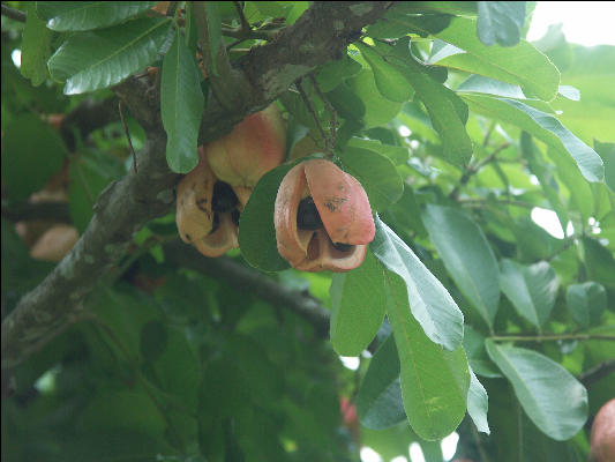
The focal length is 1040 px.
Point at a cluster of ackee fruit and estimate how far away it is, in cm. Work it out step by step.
Position in the image: (299, 206)
Edges: (188, 173), (373, 233)
Size in the image = sqrt((373 - 188)**2 + (233 - 173)**2) = 194 px
Physical size ~ 13.7 cm
Depth = focal length * physical size / size in the image = 1040 * 13.7 / 194 = 73.4 cm
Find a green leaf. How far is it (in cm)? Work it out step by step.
Position in the image: (426, 370)
Edges: (388, 270), (449, 433)
Size in the image = sqrt((449 - 388)**2 + (433 - 270)**2) = 174 px
Physical size ~ 12.3 cm
Depth = focal length * physical size / size in the image = 1040 * 12.3 / 174 = 73.5 cm
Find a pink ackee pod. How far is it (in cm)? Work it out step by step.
Position in the image: (331, 214)
Edges: (308, 161), (337, 272)
Size in the image = sqrt((337 - 308)**2 + (272 - 161)**2) = 115 px
Physical size ~ 7.7 cm
Depth = focal length * physical size / size in the image = 1040 * 7.7 / 115 = 69.6 cm
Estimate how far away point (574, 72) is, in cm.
109.6
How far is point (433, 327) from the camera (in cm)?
67.0
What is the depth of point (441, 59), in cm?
77.9
